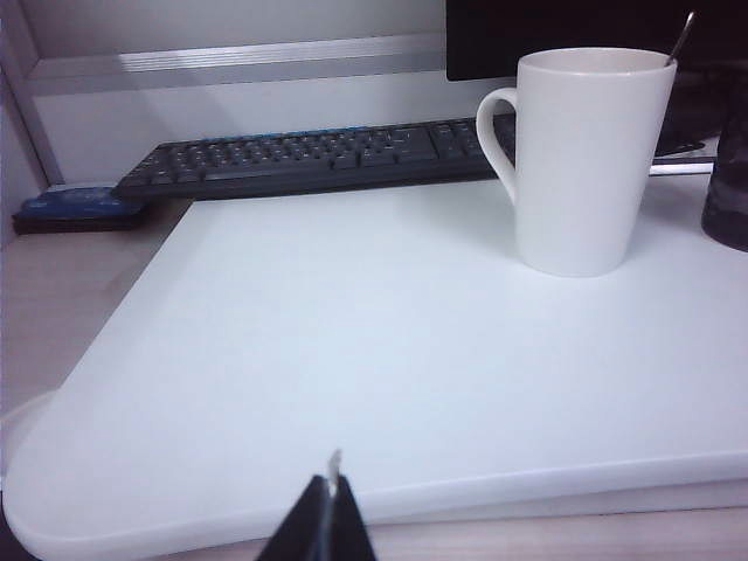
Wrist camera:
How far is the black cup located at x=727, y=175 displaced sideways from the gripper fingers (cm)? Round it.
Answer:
23 right
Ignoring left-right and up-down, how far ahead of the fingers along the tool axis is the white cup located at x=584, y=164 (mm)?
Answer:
226
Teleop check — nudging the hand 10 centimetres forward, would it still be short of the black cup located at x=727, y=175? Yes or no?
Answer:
Yes.
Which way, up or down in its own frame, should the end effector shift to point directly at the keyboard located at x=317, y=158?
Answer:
down
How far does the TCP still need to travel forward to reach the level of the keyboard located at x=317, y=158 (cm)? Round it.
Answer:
43
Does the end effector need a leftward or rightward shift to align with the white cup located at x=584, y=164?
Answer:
right
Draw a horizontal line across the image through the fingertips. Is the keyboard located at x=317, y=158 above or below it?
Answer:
Above.
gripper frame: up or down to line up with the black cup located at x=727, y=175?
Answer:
down
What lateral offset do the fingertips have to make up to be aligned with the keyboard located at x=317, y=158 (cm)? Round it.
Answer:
6 left
